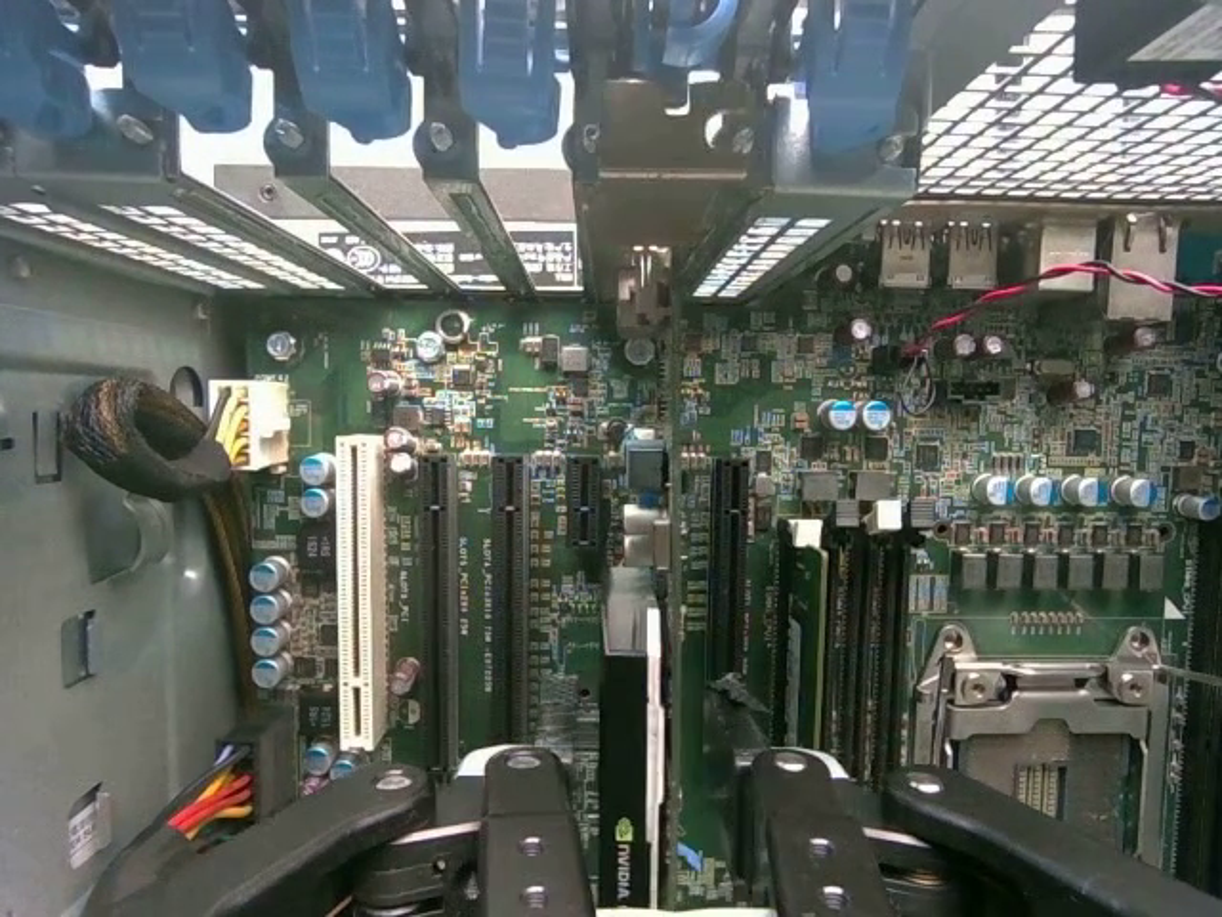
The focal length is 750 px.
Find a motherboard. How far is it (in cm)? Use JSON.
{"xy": [905, 554], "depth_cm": 21.1}
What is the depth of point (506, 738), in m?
0.216
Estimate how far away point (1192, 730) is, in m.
0.222
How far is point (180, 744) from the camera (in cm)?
19.1
